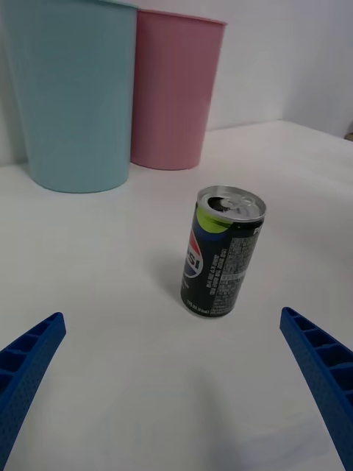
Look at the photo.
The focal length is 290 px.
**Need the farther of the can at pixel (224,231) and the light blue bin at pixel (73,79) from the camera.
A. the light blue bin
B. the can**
A

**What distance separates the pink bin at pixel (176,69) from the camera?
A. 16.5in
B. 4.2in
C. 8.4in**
A

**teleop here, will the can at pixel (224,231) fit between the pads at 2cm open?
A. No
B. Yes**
A

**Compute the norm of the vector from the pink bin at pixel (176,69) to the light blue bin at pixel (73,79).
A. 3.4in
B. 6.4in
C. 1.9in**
B

